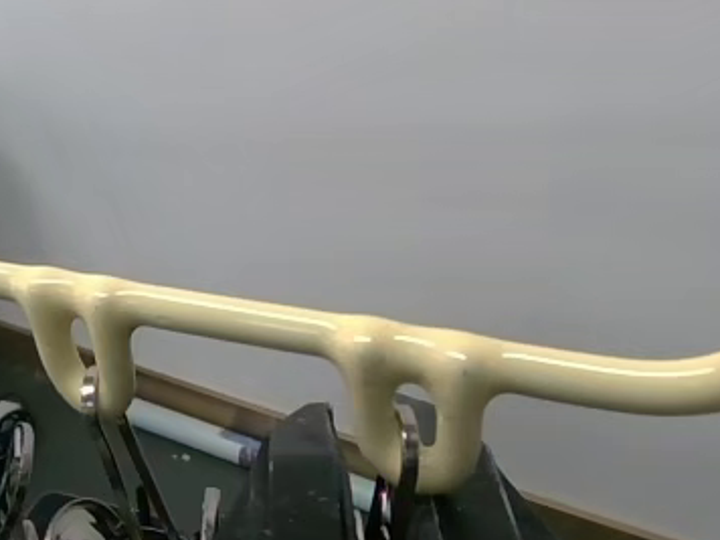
Check whether the distance from the camera to pixel (545,356) is below 9.8 centimeters.
yes
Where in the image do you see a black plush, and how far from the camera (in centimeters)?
not in frame
Locate a clip and estimate the distance from the camera (centimeters).
(385,504), 7.9 centimeters
Distance, pixel (589,385) to pixel (365,431) in centimeters?
2.2
